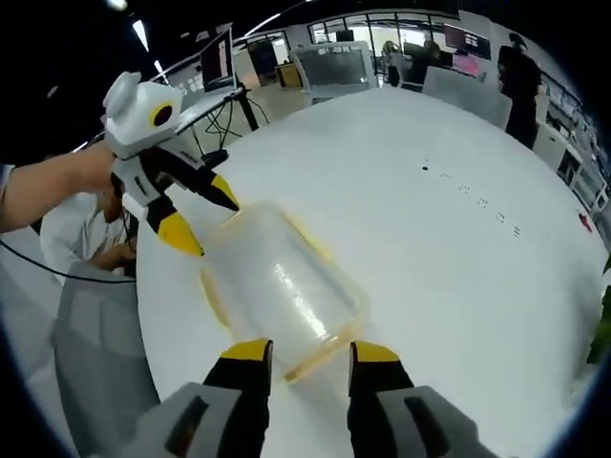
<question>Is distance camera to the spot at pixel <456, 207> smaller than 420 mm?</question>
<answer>Yes.</answer>
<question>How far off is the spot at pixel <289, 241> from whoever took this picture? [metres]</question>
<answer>The spot at pixel <289, 241> is at a depth of 0.275 m.</answer>
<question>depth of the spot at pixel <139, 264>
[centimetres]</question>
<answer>The distance between the lens and the spot at pixel <139, 264> is 33.3 cm.</answer>
